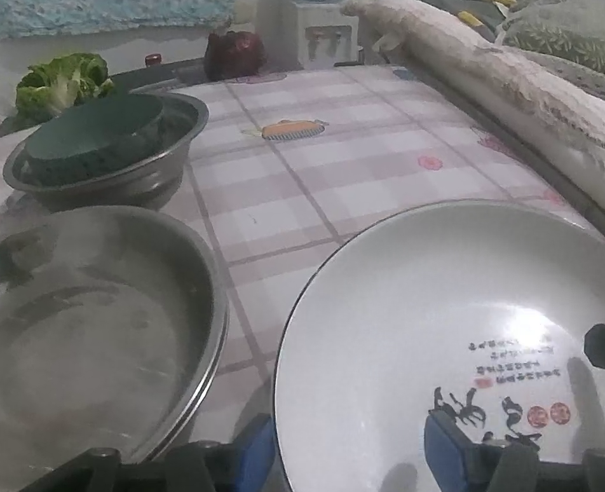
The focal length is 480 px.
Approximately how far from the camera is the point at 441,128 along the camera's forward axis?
0.446 meters

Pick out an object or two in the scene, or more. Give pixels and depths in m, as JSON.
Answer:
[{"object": "dark green bowl", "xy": [93, 135], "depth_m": 0.363}, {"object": "table", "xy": [347, 177], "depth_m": 0.366}]

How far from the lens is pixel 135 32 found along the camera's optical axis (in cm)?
184.6

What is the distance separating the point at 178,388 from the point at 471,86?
49.0 cm

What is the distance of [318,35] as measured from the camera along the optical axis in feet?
6.103

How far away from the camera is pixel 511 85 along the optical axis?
461 mm

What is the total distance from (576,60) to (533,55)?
0.058m

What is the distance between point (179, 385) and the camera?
0.692 feet

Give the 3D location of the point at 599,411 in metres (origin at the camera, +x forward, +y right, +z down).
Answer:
(0.167, 0.127, 0.068)

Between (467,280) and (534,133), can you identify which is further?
(534,133)

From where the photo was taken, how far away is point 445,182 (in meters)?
0.360

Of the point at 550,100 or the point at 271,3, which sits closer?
the point at 550,100

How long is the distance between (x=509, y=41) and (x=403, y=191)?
330 millimetres

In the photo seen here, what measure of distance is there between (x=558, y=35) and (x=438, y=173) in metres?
0.322

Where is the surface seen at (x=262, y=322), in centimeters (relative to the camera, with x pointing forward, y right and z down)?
(24.7, -2.1, 4.0)

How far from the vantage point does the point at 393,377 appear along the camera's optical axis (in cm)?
18.3

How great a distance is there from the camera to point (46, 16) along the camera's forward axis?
1637 mm

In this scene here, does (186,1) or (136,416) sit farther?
(186,1)
